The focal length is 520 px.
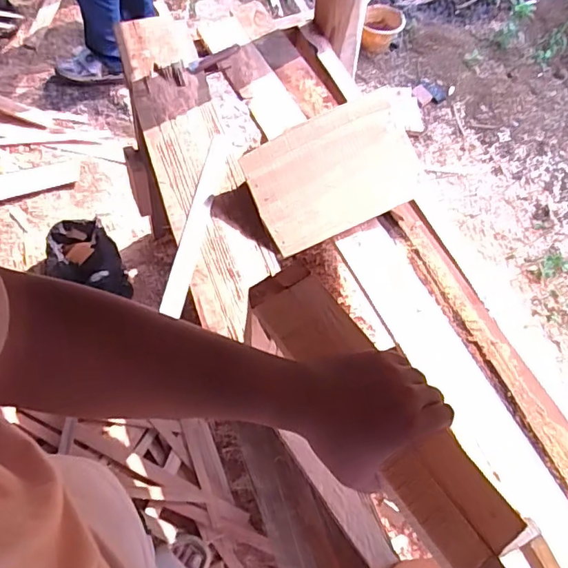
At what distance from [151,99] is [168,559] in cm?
100.3

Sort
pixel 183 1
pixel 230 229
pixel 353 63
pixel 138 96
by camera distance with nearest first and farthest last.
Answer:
pixel 230 229 → pixel 138 96 → pixel 353 63 → pixel 183 1

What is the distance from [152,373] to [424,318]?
553 millimetres

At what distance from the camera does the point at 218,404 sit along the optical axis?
0.421 meters

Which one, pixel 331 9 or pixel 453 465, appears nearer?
pixel 453 465

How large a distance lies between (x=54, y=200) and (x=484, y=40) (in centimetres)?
213.1

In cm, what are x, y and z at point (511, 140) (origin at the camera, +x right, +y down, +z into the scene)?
(102.7, -64.8, 234.2)

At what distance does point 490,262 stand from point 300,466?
1.767 meters

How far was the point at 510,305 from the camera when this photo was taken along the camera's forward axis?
7.176ft

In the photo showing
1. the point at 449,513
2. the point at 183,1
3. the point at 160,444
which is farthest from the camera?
the point at 183,1

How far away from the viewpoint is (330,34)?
3.690ft

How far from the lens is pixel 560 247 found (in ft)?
7.222

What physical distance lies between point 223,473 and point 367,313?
1.813 feet

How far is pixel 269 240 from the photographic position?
89.7 cm

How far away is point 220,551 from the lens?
123.8 cm

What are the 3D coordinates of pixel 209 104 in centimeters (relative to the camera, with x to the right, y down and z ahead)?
(-14.5, -34.9, 100.9)

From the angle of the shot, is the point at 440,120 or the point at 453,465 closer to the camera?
the point at 453,465

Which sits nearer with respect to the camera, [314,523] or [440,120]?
[314,523]

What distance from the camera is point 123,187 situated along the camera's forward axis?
1.803 meters

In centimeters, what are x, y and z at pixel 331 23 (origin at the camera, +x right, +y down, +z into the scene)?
(10.0, -55.1, 109.6)

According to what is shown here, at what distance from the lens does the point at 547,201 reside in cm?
225.4

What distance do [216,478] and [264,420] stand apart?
3.152 ft

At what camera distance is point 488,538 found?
0.438 m
